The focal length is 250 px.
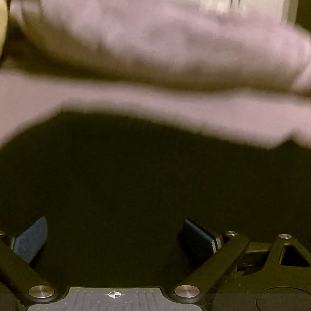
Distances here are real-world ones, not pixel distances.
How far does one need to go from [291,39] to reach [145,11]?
0.33m

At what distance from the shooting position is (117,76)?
0.45 meters

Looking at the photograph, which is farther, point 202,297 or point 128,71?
point 128,71

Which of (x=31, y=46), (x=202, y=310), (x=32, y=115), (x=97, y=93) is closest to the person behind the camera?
(x=202, y=310)

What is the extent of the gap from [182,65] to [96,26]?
169 millimetres

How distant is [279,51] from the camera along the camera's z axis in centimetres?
42.1

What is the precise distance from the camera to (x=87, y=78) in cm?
44.1

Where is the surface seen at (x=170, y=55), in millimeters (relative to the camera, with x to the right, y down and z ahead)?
(30, -171, 399)

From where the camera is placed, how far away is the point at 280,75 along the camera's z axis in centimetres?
43.0

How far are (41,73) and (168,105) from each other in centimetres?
28.2

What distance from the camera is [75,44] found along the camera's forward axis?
1.291 feet

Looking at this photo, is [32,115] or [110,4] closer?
[32,115]

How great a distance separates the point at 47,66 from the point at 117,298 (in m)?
0.53

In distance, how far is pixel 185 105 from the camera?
38.2 cm

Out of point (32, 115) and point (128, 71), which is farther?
point (128, 71)

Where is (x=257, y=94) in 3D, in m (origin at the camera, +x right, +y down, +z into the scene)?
(0.203, -0.118, 0.443)

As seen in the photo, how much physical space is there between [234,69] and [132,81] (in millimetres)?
192

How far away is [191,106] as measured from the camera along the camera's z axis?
38.4 cm

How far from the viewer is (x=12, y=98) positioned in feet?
1.17

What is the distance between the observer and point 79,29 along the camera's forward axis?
15.08 inches

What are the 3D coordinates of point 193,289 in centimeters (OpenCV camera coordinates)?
(1.3, 3.9, 6.4)

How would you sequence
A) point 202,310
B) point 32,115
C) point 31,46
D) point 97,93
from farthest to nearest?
point 31,46 > point 97,93 > point 32,115 > point 202,310

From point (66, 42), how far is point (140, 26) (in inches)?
5.50
